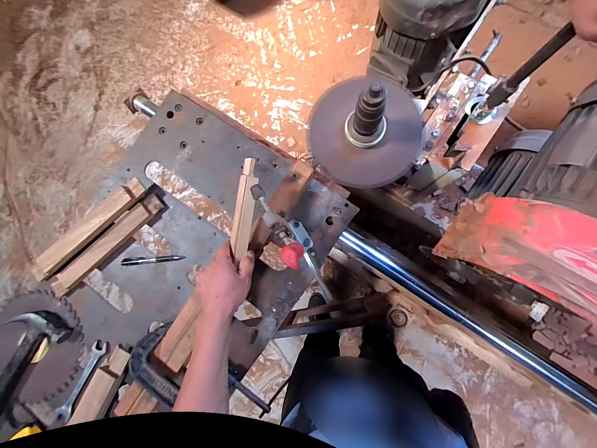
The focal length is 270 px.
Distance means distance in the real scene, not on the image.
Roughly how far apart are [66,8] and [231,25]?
1.065 m

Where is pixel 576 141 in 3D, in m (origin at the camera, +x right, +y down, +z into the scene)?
(0.385, -0.114, 0.371)

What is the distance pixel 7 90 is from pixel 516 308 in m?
2.773

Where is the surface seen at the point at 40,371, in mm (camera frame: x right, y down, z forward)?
(-549, 313, 569)

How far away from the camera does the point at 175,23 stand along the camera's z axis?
5.151 feet

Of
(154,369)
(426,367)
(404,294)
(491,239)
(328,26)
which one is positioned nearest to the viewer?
(491,239)

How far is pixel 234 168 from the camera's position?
593 mm

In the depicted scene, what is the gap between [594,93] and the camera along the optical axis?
0.392m

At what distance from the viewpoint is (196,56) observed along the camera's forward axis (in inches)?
60.28

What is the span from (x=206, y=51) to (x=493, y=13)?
150.6 centimetres

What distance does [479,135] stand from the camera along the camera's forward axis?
50.8 centimetres

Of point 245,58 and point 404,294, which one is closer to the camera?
point 404,294

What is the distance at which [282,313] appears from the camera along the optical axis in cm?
53.9

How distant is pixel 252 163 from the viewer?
0.458 metres

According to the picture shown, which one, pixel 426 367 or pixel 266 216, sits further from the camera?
pixel 426 367

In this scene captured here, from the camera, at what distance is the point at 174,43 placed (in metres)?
1.554

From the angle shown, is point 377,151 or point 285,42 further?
point 285,42

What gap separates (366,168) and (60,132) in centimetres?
184.8

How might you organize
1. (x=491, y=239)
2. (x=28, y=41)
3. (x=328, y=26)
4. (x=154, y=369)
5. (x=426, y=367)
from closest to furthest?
(x=491, y=239)
(x=154, y=369)
(x=426, y=367)
(x=328, y=26)
(x=28, y=41)

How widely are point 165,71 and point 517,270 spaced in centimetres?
183.6

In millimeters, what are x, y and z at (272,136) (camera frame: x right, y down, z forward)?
(-139, -462, 1418)

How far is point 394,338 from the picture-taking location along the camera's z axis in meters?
1.234

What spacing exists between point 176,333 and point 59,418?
32.8 centimetres
